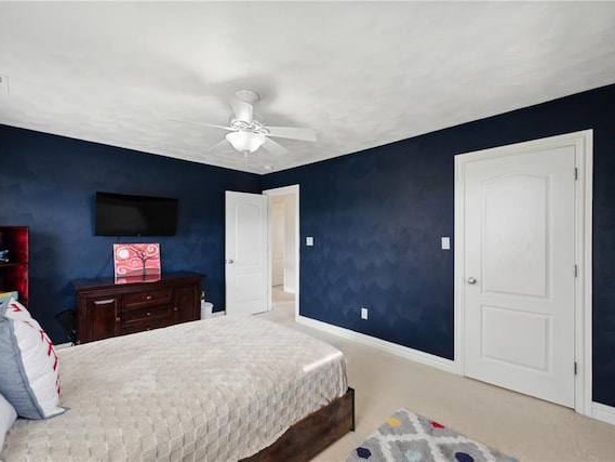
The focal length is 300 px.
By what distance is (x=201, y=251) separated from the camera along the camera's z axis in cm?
443

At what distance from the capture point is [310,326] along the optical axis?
14.6 ft

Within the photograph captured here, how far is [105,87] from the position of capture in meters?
2.18

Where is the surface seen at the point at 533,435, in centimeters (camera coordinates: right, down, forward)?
(152, 138, 207)

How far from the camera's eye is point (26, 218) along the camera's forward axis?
10.2 ft

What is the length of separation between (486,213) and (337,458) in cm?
229

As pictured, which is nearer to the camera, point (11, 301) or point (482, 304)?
point (11, 301)

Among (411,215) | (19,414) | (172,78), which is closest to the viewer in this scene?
(19,414)

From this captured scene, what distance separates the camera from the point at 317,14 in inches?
57.8

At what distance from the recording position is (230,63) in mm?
1862

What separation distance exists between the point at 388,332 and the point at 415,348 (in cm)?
35

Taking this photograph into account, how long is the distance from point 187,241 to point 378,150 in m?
2.85

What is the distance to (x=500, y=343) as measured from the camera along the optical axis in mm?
2701

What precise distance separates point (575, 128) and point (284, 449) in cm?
300

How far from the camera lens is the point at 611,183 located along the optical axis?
220 cm

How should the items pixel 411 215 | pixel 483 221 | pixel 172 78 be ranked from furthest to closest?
1. pixel 411 215
2. pixel 483 221
3. pixel 172 78

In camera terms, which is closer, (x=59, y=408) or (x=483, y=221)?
(x=59, y=408)

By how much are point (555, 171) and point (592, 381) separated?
160 centimetres

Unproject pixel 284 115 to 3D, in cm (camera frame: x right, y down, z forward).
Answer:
(-20, -101, 266)

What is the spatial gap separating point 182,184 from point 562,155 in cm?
418

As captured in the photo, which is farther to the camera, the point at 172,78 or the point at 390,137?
the point at 390,137

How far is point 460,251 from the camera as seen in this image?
2926 mm

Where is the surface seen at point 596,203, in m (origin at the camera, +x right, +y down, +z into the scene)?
(2.11, -0.20, 2.25)
